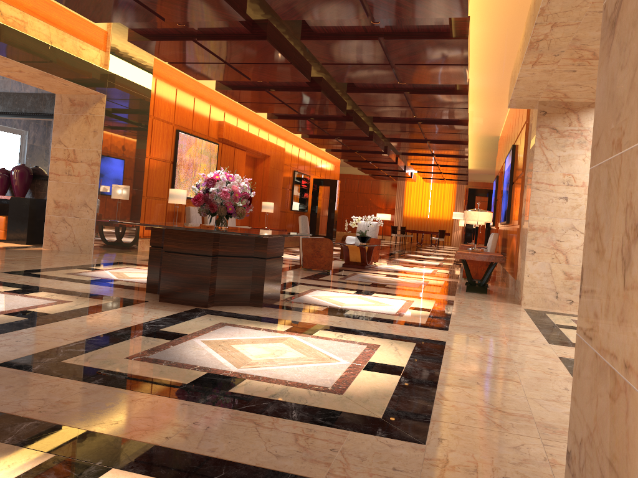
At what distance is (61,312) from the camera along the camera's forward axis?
4.49m

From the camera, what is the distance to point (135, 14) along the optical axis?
22.6ft

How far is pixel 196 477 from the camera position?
6.28 feet

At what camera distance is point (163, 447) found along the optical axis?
7.01ft

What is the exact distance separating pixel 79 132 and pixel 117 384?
778cm

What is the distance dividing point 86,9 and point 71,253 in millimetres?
4286

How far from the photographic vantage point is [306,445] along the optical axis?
7.43 feet

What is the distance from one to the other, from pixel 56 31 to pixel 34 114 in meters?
3.28

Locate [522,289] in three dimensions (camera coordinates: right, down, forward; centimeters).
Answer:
(273, 97, 740)

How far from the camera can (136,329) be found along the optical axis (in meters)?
4.09

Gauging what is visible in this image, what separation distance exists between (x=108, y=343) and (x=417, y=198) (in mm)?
29283

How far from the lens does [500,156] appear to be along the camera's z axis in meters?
15.6

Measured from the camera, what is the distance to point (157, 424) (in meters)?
2.35

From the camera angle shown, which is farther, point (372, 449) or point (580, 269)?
point (580, 269)

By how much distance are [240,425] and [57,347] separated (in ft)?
5.34

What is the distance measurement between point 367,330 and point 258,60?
5.20m

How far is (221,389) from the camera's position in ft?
9.46

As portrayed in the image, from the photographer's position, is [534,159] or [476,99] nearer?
[534,159]

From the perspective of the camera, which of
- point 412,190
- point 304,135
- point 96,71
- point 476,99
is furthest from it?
point 412,190

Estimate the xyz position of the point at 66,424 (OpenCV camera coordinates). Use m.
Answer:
(-1.04, 0.86, 2.27)

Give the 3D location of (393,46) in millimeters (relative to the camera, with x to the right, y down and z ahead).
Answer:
(986, -2253, 7312)

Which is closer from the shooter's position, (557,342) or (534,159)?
(557,342)

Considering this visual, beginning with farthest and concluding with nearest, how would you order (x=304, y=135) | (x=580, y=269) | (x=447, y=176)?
(x=447, y=176)
(x=304, y=135)
(x=580, y=269)
